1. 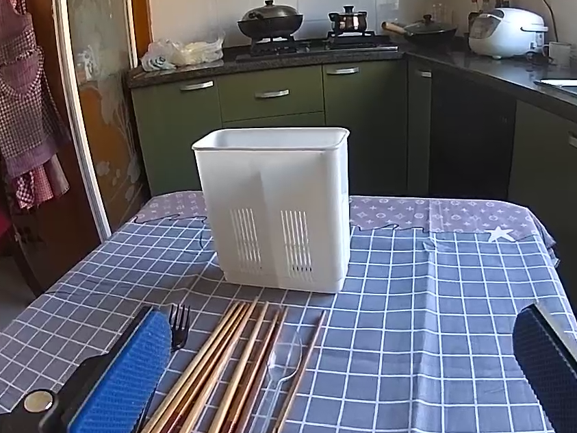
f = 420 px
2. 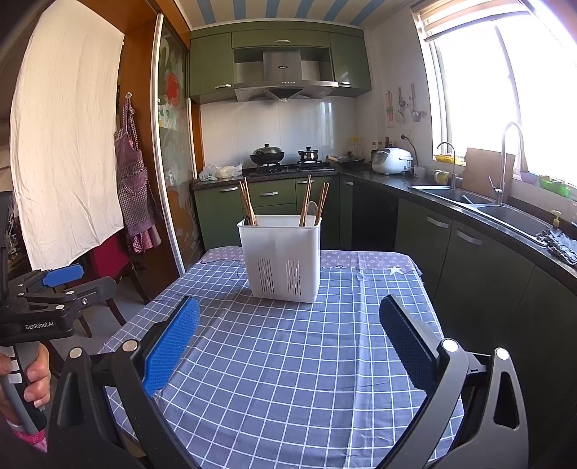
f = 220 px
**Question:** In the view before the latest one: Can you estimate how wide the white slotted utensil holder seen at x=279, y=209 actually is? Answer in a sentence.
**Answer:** I'd put it at 142 mm.

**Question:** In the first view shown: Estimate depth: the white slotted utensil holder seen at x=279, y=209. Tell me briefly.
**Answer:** Depth: 389 mm.

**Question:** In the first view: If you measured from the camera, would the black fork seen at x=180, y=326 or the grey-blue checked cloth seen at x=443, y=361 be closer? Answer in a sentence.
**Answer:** The closer one is the grey-blue checked cloth.

